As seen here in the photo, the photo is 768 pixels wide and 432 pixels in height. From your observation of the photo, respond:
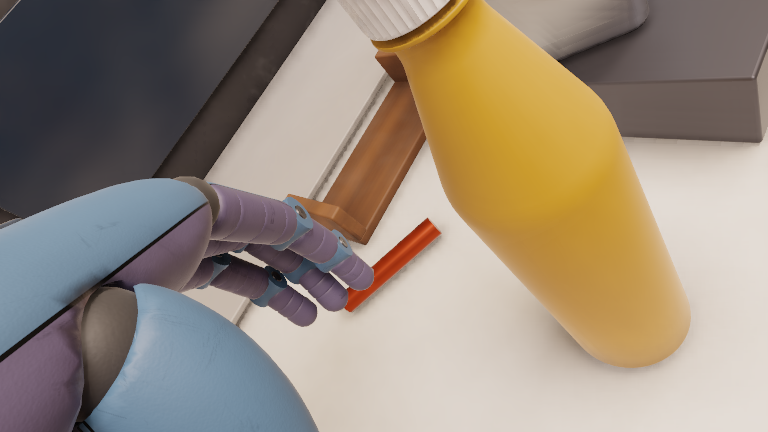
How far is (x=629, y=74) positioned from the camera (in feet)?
0.840

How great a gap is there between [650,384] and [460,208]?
0.488ft

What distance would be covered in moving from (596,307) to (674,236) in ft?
0.351

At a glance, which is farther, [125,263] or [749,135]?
[749,135]

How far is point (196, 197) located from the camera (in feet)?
0.392

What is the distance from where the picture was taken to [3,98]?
469mm

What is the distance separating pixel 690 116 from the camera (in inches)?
9.94

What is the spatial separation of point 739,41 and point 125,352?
283mm

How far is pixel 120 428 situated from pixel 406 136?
361 mm

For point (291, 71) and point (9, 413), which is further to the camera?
point (291, 71)

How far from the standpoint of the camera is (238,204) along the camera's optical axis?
144mm

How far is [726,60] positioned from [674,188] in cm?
6.9

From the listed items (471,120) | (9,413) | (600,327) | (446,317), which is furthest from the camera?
(446,317)

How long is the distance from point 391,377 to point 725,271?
195 mm

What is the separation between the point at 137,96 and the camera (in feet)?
1.799

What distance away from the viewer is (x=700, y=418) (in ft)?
0.664

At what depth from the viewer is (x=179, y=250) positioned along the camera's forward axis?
0.103 metres

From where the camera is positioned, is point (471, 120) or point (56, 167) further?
point (56, 167)

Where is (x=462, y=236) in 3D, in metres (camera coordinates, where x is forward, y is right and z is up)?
(0.332, 0.055, -0.014)

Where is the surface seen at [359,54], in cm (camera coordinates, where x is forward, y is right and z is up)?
(54.7, -2.9, 18.8)

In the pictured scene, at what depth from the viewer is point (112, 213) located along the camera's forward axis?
0.093 metres

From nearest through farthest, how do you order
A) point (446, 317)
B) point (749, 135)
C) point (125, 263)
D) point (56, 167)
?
1. point (125, 263)
2. point (749, 135)
3. point (446, 317)
4. point (56, 167)

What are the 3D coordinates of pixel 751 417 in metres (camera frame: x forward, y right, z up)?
(0.193, 0.151, -0.083)
